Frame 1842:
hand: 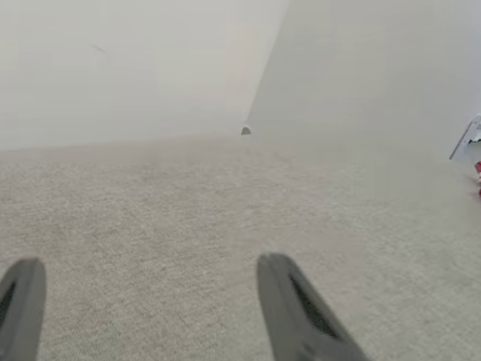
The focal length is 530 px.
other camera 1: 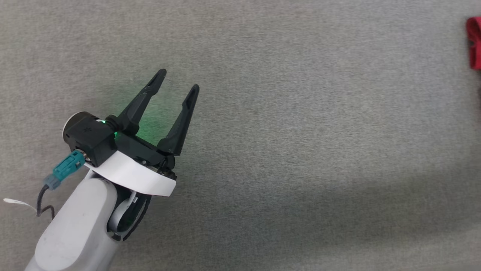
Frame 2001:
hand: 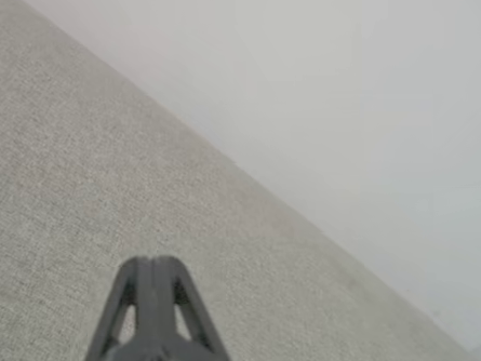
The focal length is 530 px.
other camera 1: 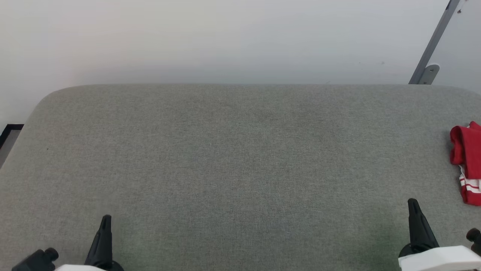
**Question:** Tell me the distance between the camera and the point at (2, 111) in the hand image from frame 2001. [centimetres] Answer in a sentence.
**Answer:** I'd say 28.4 cm.

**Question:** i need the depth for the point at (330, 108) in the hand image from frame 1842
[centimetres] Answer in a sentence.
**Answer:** The camera is 99.7 cm from the point at (330, 108) in the hand image from frame 1842.

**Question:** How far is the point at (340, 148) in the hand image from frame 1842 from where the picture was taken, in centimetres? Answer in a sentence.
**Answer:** I'd estimate 47.0 cm.

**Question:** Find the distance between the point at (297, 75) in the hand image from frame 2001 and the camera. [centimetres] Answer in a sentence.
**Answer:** It's roughly 63.5 cm from the lens.

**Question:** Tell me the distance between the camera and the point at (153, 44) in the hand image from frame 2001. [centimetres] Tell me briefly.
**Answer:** Estimated at 60.2 cm.

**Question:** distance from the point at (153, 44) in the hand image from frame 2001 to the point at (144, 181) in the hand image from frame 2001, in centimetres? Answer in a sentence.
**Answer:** That's roughly 31.0 cm.

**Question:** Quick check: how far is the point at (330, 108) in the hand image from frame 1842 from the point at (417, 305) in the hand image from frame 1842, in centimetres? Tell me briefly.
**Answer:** About 75.1 cm.

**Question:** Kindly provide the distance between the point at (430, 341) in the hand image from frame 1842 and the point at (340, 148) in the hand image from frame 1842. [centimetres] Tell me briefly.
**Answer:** Roughly 24.1 cm.

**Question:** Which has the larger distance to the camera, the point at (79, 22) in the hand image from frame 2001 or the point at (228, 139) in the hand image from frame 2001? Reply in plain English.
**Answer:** The point at (228, 139) in the hand image from frame 2001, by depth.

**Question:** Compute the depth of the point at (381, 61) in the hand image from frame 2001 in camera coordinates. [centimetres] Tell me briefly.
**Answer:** Depth: 63.0 cm.

